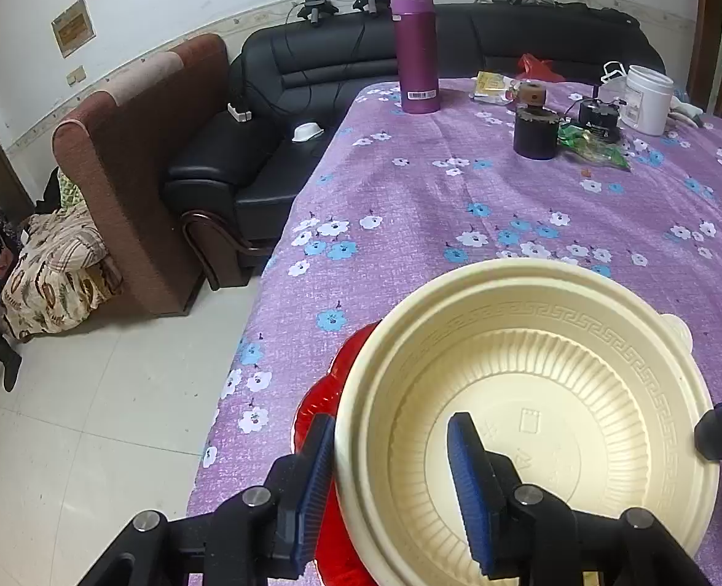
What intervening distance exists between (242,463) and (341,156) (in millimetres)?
369

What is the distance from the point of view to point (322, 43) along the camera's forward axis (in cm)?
127.2

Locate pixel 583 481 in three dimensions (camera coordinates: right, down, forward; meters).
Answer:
(0.093, 0.078, 0.124)

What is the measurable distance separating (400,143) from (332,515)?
0.444 meters

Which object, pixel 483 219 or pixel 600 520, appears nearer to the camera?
pixel 600 520

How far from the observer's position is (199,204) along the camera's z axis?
1224 millimetres

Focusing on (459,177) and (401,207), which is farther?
(459,177)

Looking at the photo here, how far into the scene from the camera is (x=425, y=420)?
0.142 m

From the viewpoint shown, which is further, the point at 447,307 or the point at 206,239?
the point at 206,239

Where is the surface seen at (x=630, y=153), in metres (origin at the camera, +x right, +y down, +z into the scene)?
(0.372, -0.209, 0.407)

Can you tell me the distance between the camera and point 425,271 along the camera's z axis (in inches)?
11.50

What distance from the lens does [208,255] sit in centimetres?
139.5

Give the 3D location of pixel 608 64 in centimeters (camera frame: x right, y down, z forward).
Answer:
(96.9, -97.4, 108.5)

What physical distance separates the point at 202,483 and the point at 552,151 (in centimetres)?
49.8

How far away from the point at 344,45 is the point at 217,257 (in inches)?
38.37

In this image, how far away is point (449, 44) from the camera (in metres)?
1.215

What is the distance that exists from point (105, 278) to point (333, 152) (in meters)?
1.200

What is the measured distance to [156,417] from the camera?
3.705ft

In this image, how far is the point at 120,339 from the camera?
55.96 inches

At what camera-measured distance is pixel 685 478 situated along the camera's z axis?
87mm

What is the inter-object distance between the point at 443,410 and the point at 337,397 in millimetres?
66

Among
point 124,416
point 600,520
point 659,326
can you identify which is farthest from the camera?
point 124,416

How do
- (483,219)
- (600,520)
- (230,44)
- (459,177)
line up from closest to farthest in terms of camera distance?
(600,520) → (483,219) → (459,177) → (230,44)
